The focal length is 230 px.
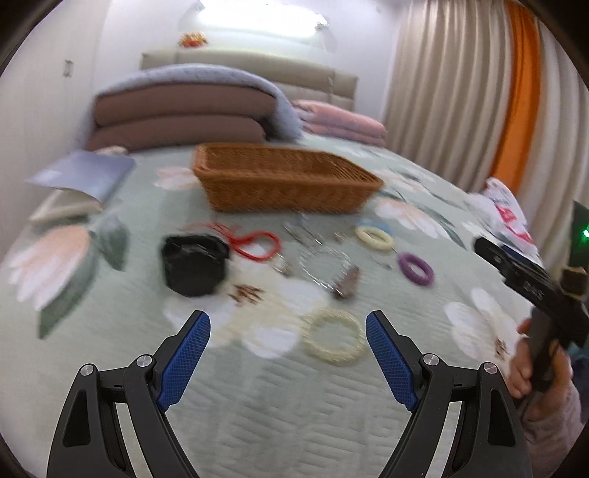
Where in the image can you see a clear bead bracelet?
[324,265]

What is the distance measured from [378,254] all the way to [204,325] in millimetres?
236

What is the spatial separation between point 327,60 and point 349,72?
10.52 inches

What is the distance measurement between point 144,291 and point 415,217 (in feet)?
1.531

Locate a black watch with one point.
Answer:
(193, 265)

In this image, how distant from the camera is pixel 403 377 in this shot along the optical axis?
0.066 meters

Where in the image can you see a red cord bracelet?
[254,242]

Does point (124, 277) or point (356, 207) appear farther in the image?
point (356, 207)

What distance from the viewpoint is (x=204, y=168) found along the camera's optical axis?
0.247 metres

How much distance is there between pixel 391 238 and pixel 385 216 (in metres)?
0.094

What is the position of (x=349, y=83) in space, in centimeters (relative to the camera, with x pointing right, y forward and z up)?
(55.3, 164.6, 157.4)

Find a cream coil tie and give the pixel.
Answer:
(374,237)

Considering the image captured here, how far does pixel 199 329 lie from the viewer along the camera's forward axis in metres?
0.096

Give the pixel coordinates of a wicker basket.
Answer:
[283, 181]

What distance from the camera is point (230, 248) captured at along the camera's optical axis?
242 mm

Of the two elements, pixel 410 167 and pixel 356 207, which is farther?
pixel 410 167

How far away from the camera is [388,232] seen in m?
0.335

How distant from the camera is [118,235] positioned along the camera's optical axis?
22.2 centimetres

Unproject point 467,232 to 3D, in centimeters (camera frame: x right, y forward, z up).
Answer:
(43.4, 43.1, 4.7)

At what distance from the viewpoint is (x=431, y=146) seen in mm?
1552

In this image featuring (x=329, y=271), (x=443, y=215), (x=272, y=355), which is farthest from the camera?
(x=443, y=215)

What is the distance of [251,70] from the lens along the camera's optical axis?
1.329m

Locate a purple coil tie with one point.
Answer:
[416,268]
